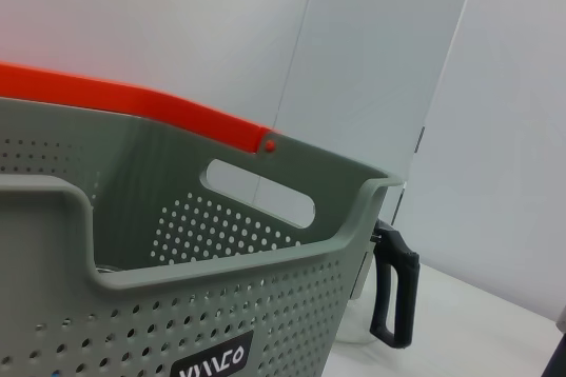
Along the viewing direction, how far away is the black handle at 391,252? Measure in centimeters. -> 59.9cm
The black handle at 391,252 — real length? Measure in centimeters. -> 11.0cm
